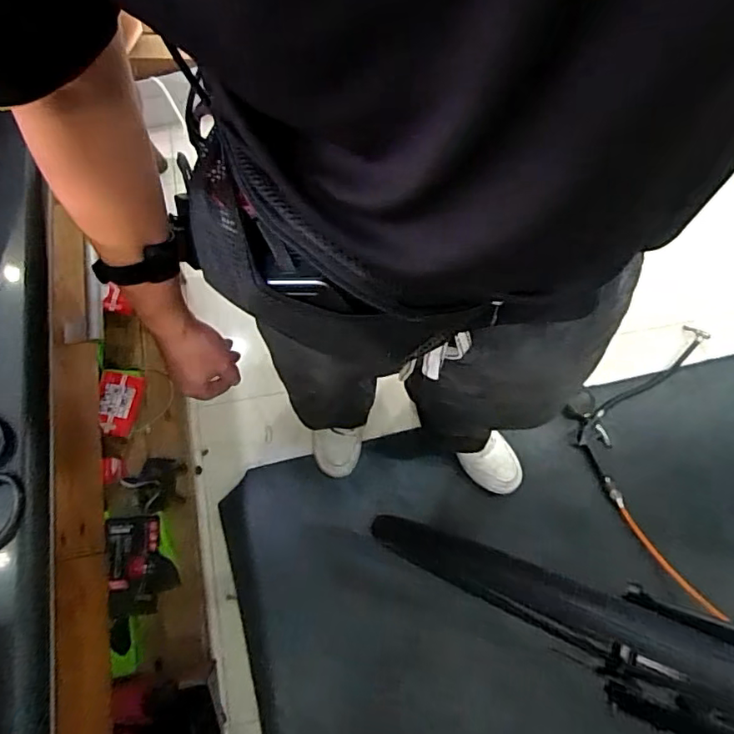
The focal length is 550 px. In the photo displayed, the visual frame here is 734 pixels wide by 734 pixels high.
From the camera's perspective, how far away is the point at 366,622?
1172 millimetres

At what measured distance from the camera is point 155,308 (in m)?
0.474

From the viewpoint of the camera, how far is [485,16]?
0.169 meters

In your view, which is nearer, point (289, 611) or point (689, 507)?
point (289, 611)

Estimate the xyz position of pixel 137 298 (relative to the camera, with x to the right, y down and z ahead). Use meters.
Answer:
(-0.202, -0.061, 0.460)

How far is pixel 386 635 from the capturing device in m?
1.179

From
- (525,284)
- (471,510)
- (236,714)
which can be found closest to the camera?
(525,284)

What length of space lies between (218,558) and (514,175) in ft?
3.619

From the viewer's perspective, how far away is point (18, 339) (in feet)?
1.239

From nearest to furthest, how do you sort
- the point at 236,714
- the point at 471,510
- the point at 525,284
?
the point at 525,284 < the point at 236,714 < the point at 471,510

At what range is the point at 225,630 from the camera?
1134 mm

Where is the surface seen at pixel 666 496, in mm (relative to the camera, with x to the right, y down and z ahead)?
(673, 280, 1385)

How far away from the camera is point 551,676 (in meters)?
1.184

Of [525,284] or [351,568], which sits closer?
[525,284]

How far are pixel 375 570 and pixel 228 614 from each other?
11.98 inches

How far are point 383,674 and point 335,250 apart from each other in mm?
1085

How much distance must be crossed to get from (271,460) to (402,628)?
0.416 m

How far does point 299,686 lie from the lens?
1120 millimetres

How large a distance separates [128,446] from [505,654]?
2.750ft

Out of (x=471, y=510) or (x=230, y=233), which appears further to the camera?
(x=471, y=510)

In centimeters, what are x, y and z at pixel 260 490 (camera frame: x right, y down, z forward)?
(-23.4, 25.6, 121.2)

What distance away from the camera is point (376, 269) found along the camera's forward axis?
299 millimetres

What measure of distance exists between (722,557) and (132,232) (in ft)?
4.575
